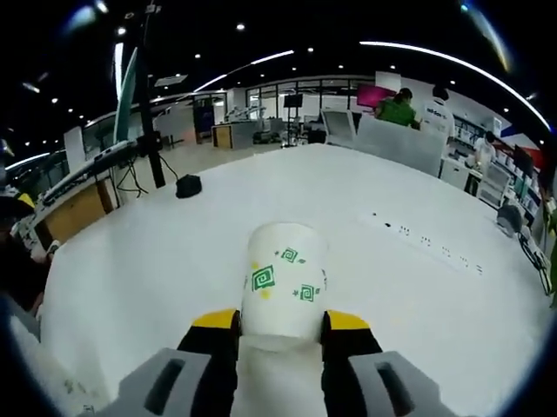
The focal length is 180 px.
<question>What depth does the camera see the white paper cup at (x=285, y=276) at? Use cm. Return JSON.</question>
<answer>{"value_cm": 10}</answer>
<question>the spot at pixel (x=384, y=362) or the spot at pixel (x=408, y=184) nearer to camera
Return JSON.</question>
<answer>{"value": "spot at pixel (x=384, y=362)"}</answer>
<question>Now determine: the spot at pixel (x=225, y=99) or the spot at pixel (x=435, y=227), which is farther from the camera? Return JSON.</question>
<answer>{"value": "spot at pixel (x=225, y=99)"}</answer>
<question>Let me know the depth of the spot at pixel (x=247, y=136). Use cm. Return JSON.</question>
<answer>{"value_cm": 441}</answer>
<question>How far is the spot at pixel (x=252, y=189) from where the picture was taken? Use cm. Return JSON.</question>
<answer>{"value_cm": 38}</answer>
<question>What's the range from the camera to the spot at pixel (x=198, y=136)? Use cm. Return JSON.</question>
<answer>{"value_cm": 491}</answer>
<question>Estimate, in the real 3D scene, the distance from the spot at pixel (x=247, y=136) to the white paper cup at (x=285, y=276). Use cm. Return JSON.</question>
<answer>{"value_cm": 496}</answer>
